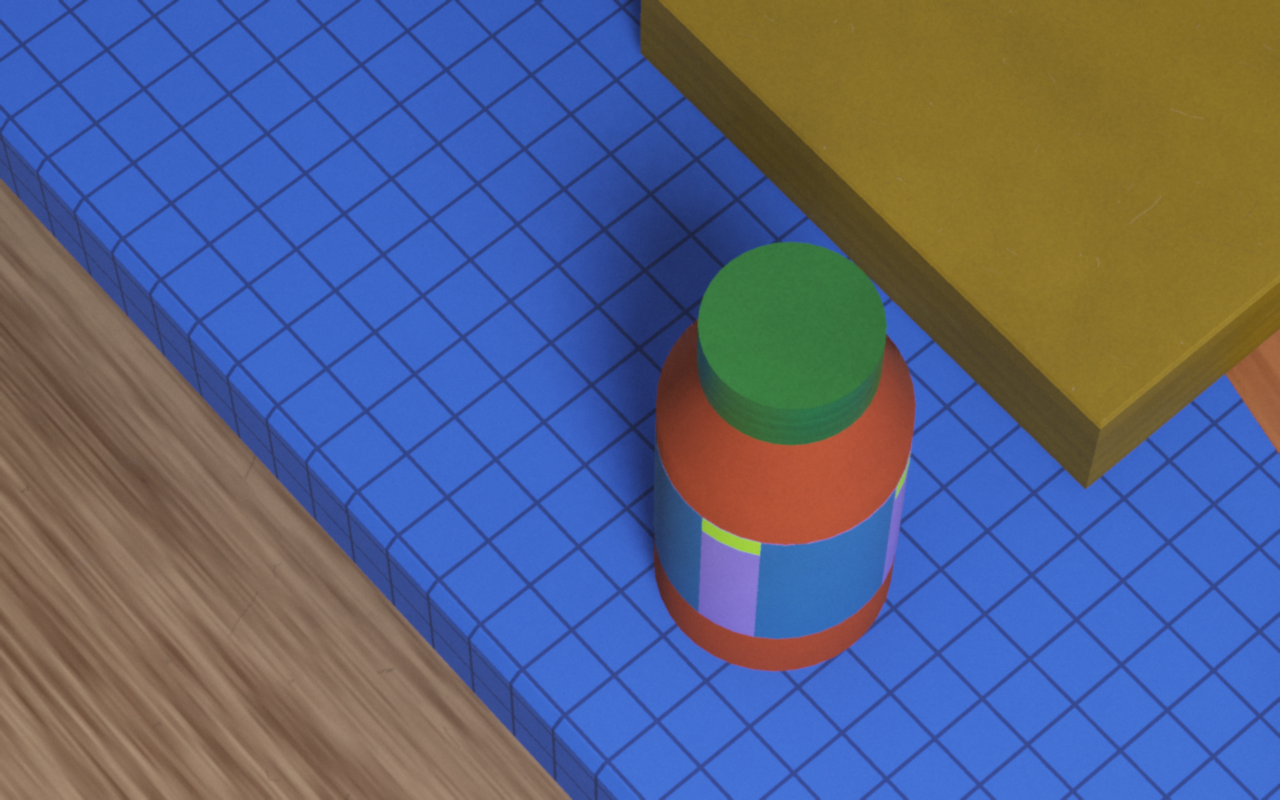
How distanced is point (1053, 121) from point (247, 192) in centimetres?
15.1

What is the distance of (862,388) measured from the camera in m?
0.627

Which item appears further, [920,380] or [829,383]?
[920,380]

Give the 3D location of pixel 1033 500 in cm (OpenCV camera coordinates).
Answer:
(7.1, 1.8, 71.8)

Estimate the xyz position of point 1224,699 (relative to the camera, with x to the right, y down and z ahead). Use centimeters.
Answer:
(10.3, 5.3, 70.1)

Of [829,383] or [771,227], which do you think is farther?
[771,227]

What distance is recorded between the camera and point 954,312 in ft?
2.344

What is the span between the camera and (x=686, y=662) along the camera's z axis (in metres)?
0.704

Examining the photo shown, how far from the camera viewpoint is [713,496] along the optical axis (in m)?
0.647

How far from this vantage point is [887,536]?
67.5 cm

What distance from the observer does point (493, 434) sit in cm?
72.3

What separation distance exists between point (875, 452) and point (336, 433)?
0.122m

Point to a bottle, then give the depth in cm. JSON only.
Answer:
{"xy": [781, 460], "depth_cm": 63.8}

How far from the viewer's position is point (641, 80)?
0.757 metres

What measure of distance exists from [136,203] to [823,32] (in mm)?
133

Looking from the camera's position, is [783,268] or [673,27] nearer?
[783,268]

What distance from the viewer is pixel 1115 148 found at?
0.719 metres

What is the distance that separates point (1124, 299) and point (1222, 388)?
3.4 centimetres
